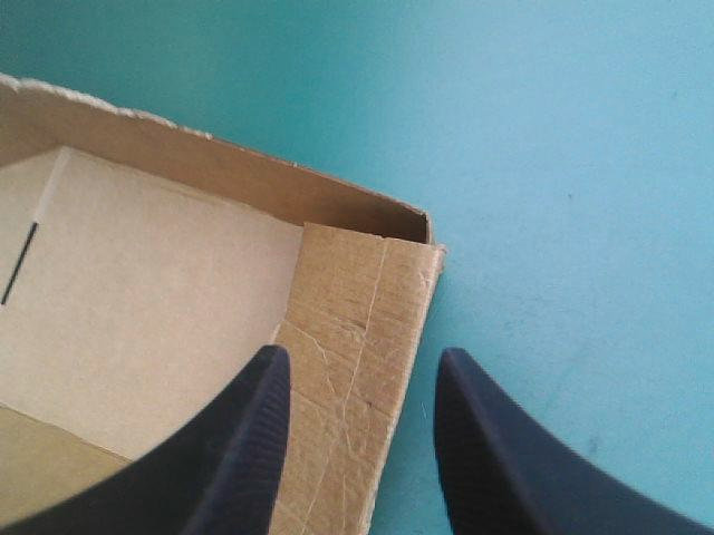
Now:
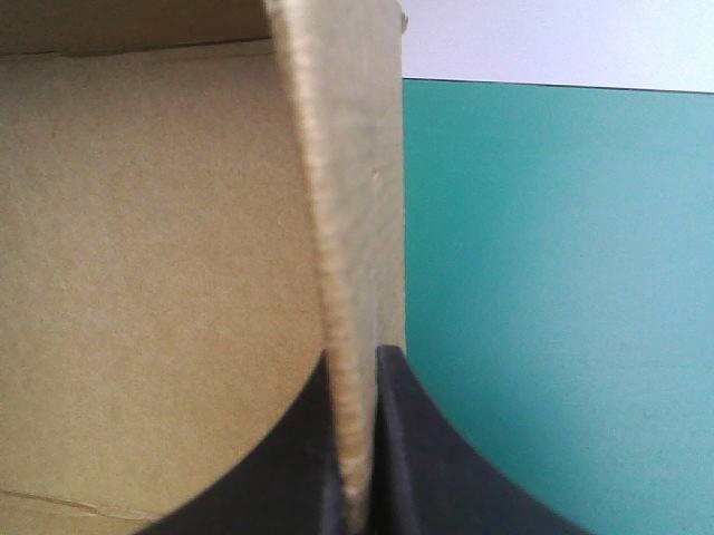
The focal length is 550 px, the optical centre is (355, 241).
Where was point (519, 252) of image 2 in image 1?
[356, 55]
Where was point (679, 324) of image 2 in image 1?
[512, 120]
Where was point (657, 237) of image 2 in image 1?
[494, 32]
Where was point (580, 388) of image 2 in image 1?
[419, 192]
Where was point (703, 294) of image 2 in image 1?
[534, 88]
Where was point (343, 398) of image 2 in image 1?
moved
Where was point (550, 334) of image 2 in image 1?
[389, 142]
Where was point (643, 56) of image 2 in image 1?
out of view
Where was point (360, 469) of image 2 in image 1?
moved
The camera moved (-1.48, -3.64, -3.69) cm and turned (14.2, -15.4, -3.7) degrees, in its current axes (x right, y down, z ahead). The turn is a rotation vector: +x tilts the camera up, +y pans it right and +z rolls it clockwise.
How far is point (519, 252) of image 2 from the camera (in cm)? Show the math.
Same point in image 1: (356, 55)
Lens distortion: small
Corrected for the turn = (356, 55) rotated by (-14.2, 15.4, 3.7) degrees = (512, 199)
Parallax in y = 199 - 252 = -53 px
Pixels from centre = 199 - 241 = -42 px
Depth = (focal length * move down - pixels from centre * move ahead) / parallax = (550 * (-3.64) - (-42) * (-3.69)) / (-53) = (-2002 - 154.98) / (-53) = -2156.98 / (-53) = 40.7 cm
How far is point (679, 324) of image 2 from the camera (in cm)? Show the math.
Same point in image 1: (512, 120)
Lens distortion: small
Corrected for the turn = (512, 120) rotated by (-14.2, 15.4, 3.7) degrees = (688, 269)
Parallax in y = 269 - 324 = -55 px
Pixels from centre = 269 - 241 = 28 px
Depth = (focal length * move down - pixels from centre * move ahead) / parallax = (550 * (-3.64) - 28 * (-3.69)) / (-55) = (-2002 - (-103.32)) / (-55) = -1898.68 / (-55) = 34.5 cm
